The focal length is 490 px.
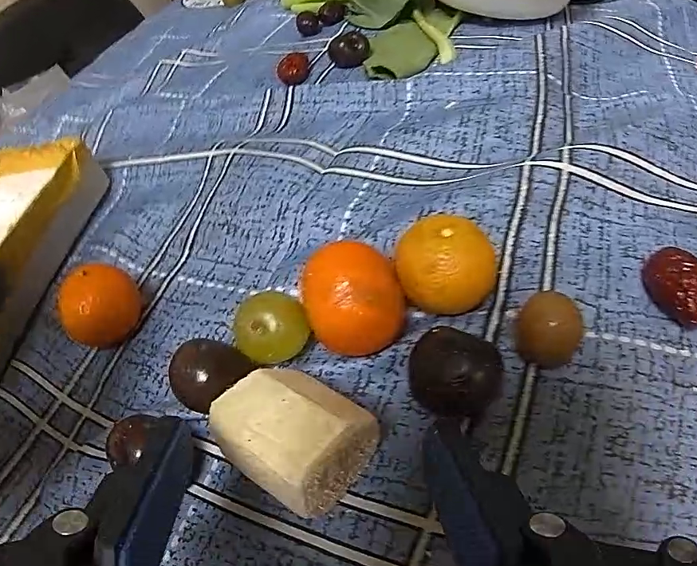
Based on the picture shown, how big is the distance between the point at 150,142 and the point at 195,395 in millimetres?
211

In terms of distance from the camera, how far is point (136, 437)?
130mm

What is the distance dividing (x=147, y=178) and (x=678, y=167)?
0.27m

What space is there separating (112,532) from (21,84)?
1011 millimetres

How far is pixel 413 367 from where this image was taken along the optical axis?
0.444 ft

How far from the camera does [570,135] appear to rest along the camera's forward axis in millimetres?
201

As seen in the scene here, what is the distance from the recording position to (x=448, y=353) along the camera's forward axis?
5.14 inches

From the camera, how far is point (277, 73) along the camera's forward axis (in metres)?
0.31

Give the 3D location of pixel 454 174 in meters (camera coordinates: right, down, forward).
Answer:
(0.046, -0.046, 0.202)

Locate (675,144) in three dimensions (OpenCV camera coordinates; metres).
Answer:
(0.153, -0.065, 0.184)

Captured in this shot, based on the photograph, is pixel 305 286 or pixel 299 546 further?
pixel 305 286

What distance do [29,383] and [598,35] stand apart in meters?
0.37

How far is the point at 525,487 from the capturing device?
0.12m

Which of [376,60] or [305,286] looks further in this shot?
[376,60]

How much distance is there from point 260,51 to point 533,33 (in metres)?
0.21

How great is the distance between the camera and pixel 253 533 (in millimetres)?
126

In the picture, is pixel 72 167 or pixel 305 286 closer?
pixel 305 286

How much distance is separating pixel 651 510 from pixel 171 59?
1.513 ft

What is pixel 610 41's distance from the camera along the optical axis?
0.826ft

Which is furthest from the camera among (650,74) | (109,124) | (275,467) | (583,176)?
(109,124)

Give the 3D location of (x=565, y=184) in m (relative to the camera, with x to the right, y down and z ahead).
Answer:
(0.088, -0.040, 0.182)

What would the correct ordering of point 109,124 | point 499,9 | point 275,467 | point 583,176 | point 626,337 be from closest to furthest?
point 275,467 < point 626,337 < point 583,176 < point 499,9 < point 109,124

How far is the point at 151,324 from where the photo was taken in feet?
0.61
